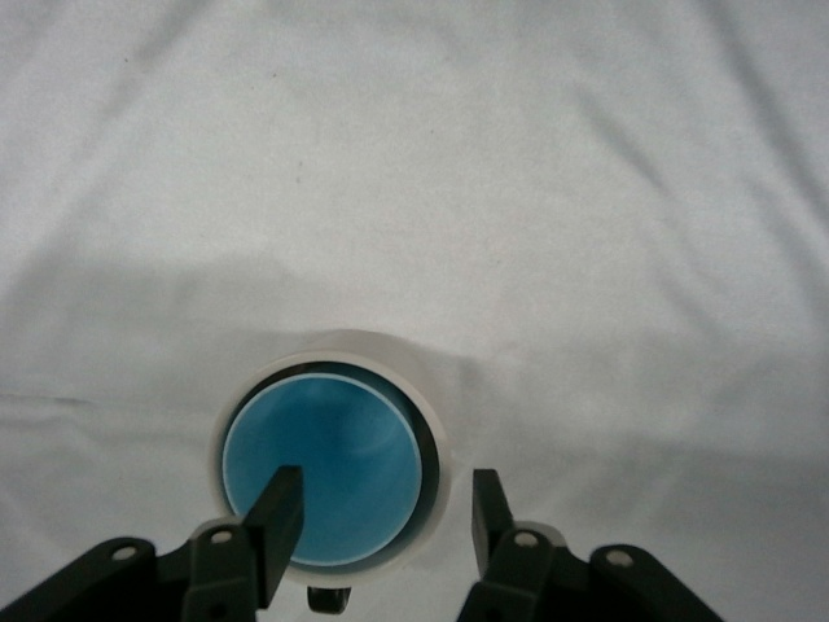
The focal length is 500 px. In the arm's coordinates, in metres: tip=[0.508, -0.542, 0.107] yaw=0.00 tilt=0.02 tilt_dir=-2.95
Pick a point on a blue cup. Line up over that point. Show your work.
Blue cup: at (321, 482)
Where the gripper would land: (392, 474)
Error right in the picture ≈ -0.028 m
Error up in the picture ≈ -0.005 m
Picture right, in the arm's axes = (cos(yaw), sin(yaw)) = (cos(0.00), sin(0.00)) = (1.000, 0.000)
Picture up, in the arm's axes = (-sin(yaw), cos(yaw)) = (0.000, 1.000)
Move = error right · picture right + error up · picture up = -0.028 · (1.000, 0.000) + (-0.005) · (0.000, 1.000) = (-0.028, -0.005) m
Goal = tip + move = (0.508, -0.542) + (-0.028, -0.005) = (0.480, -0.547) m
Distance to move = √((-0.028)² + (-0.005)²) = 0.028 m
Lined up before moving (within 0.02 m)? 0.028 ≥ 0.02, so no
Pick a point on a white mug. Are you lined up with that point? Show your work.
White mug: at (434, 428)
Where the gripper would land: (392, 474)
Error right in the picture ≈ 0.016 m
Error up in the picture ≈ 0.018 m
Picture right, in the arm's axes = (cos(yaw), sin(yaw)) = (cos(0.00), sin(0.00)) = (1.000, 0.000)
Picture up, in the arm's axes = (-sin(yaw), cos(yaw)) = (0.000, 1.000)
Move = error right · picture right + error up · picture up = 0.016 · (1.000, 0.000) + 0.018 · (0.000, 1.000) = (0.016, 0.018) m
Goal = tip + move = (0.508, -0.542) + (0.016, 0.018) = (0.524, -0.524) m
Distance to move = √(0.016² + 0.018²) = 0.024 m
Lined up (within 0.02 m)? 0.024 ≥ 0.02, so no
